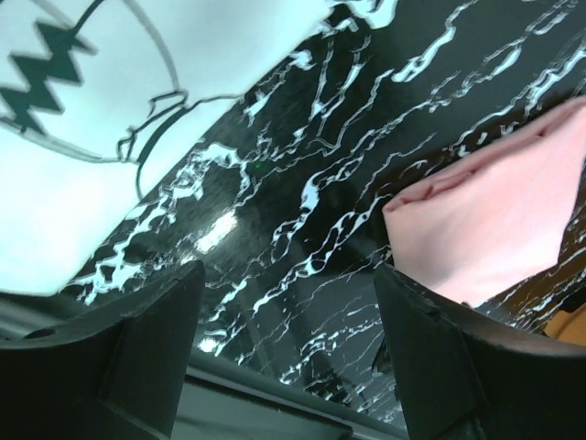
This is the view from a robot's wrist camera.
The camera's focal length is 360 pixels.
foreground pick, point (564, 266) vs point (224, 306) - point (224, 306)
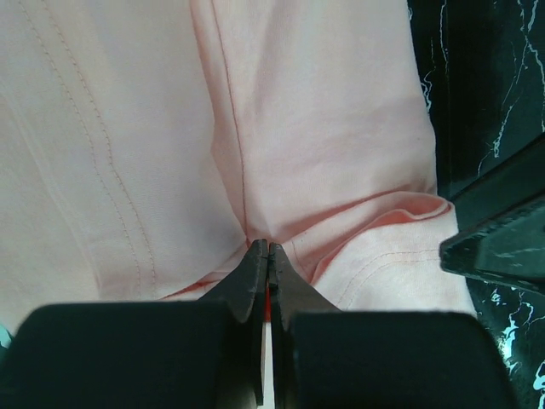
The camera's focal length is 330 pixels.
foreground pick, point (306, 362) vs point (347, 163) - point (306, 362)
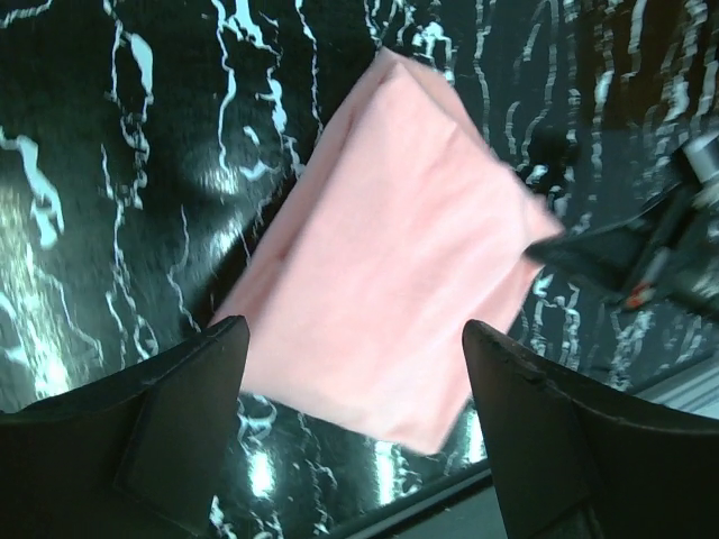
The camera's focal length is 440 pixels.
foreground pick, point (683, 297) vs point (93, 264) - point (93, 264)
